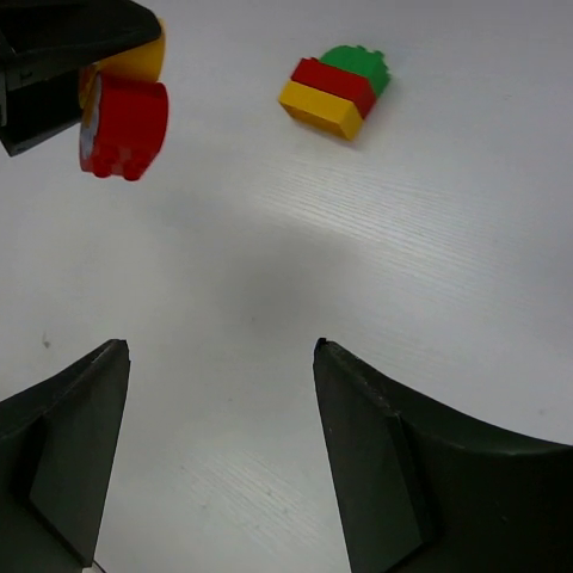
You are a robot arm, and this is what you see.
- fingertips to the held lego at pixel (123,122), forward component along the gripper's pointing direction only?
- 125 millimeters in the pointing direction.
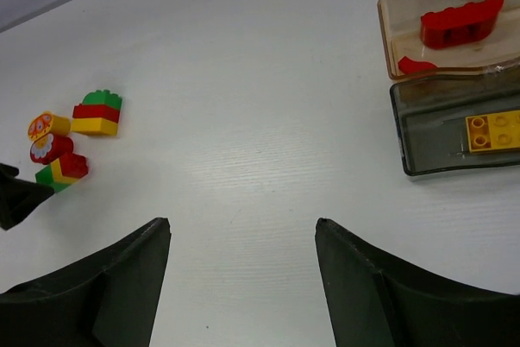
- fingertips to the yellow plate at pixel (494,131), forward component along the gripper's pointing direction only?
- 133 millimeters in the pointing direction.
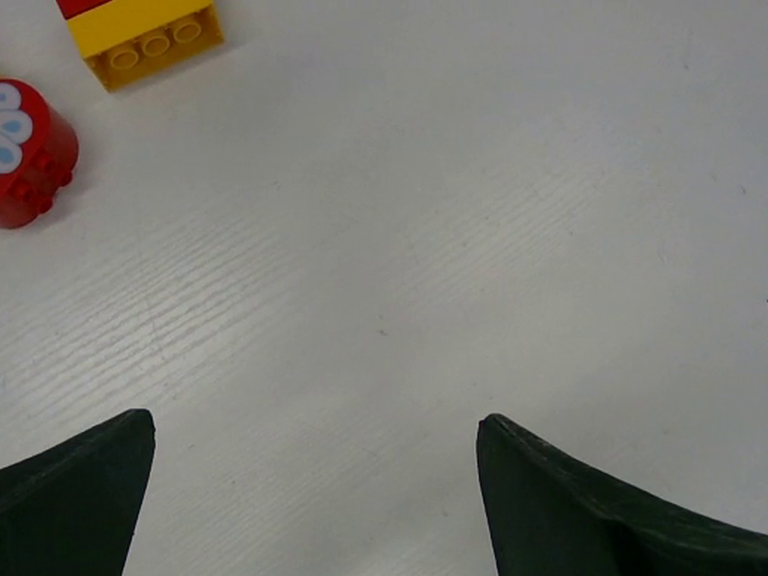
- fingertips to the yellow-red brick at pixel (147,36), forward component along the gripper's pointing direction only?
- 197 millimeters in the pointing direction.
